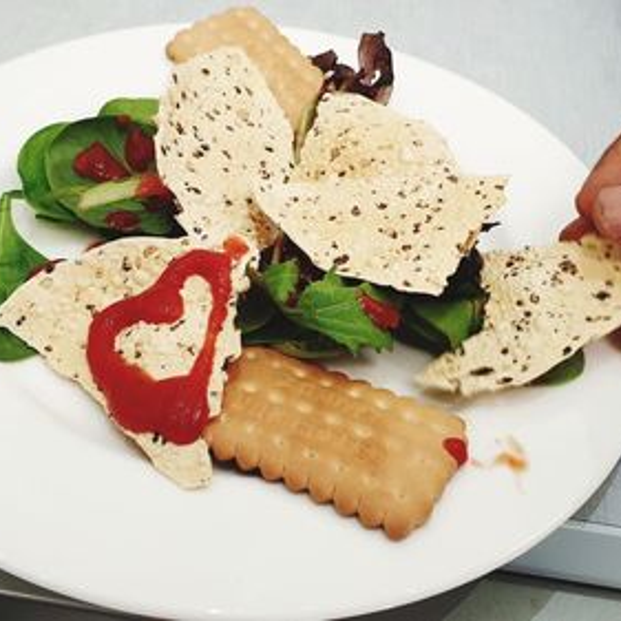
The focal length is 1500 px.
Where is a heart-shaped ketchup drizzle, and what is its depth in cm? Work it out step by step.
Position in the image: (135, 383)
Edges: (131, 429), (202, 250)
Span in pixels = √((202 - 131)² + (429 - 250)²) = 193 px
Physical span ≈ 5.5 cm
Distance from the camera = focal length × physical span / span in pixels = 1500 × 5.5 / 193 = 42.7 cm
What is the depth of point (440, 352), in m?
0.463
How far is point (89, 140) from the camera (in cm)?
50.3
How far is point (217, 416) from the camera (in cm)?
42.4
